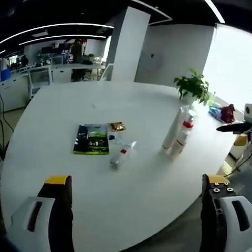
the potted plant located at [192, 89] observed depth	83 cm
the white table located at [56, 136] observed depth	36 cm
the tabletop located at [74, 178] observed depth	25 cm
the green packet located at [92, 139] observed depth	38 cm
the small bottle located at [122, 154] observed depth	31 cm
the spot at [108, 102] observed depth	66 cm
